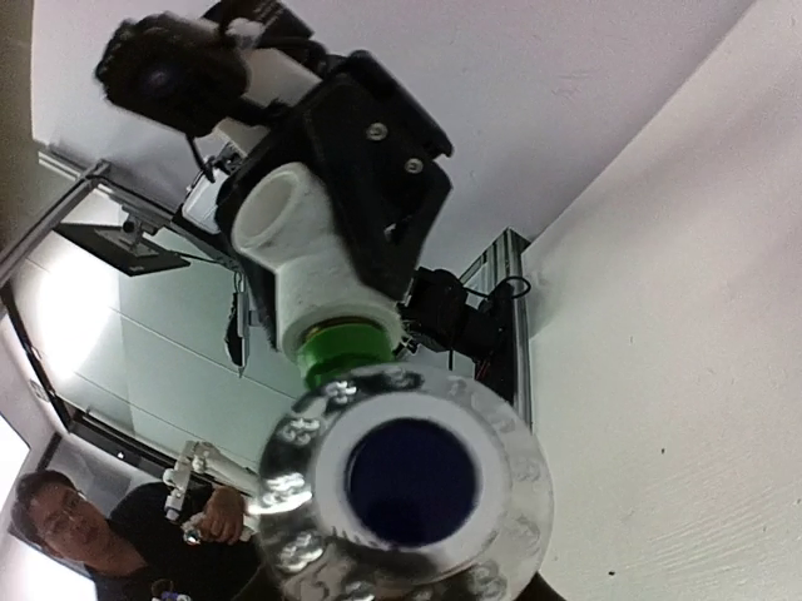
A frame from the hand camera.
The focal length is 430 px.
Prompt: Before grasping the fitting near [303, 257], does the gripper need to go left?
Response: yes

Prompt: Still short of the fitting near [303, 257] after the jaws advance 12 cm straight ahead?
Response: no

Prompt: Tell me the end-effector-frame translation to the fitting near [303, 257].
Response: left: 2.8 cm, then up: 4.4 cm, then forward: 5.6 cm

